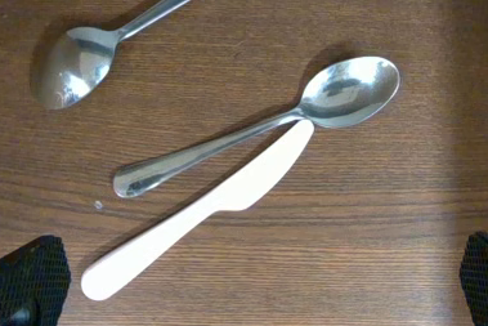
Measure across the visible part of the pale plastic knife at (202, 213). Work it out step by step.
Physical span ≈ 17.1 cm
Edge pixels: (85, 294), (308, 141)
Span in pixels = √((308 - 85)² + (294 - 141)²) = 270 px
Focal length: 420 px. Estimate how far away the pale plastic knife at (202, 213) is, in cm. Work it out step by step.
Depth = focal length × physical span / span in pixels = 420 × 17.1 / 270 = 26.6 cm
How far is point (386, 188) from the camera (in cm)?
27.7
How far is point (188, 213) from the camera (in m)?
0.27
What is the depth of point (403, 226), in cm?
27.5
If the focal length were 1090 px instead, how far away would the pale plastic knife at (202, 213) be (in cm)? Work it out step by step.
Depth = focal length × physical span / span in pixels = 1090 × 17.1 / 270 = 69.0 cm
